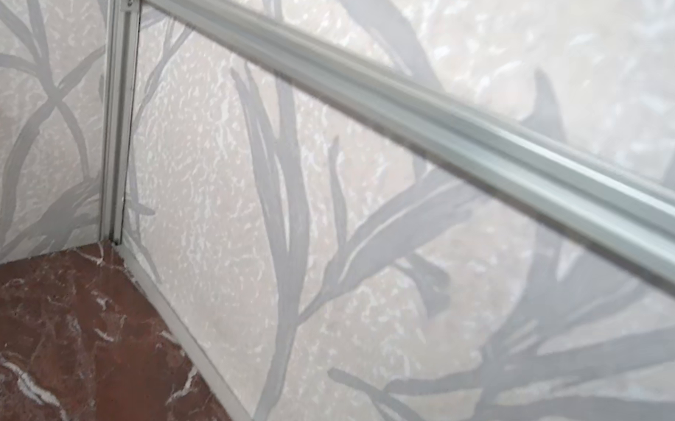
Can you see whether the spot at pixel (114, 274) or the spot at pixel (500, 62) is farther from the camera? -> The spot at pixel (114, 274)
How far is the spot at pixel (173, 344) from me, looking through this camera? -> About 61.9 cm
What's the distance from my viewpoint to the spot at pixel (234, 67)? -> About 52.0 cm
i need the depth for the spot at pixel (389, 271) -> About 43.7 cm
i need the depth for the spot at pixel (446, 0) -> About 36.8 cm
From where this photo was taken, how far away is the spot at pixel (521, 344)? -> About 38.0 cm
How far are the spot at pixel (173, 344) and the spot at pixel (521, 344) from each other? -> About 41.4 cm
How far from the spot at pixel (114, 274) is the spot at pixel (446, 0)? -> About 55.7 cm
